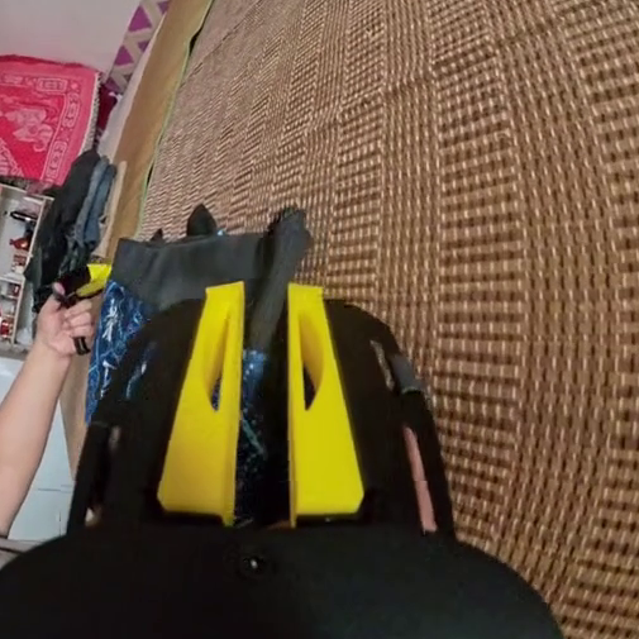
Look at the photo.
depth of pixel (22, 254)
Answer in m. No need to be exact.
Maybe 2.36 metres.
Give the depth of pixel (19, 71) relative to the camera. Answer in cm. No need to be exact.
I'd estimate 187 centimetres.
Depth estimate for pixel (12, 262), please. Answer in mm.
Depth: 2348 millimetres.
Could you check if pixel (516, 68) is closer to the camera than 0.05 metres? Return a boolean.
false
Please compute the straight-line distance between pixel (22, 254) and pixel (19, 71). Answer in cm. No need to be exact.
That's roughly 163 centimetres.
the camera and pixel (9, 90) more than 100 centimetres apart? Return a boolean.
true
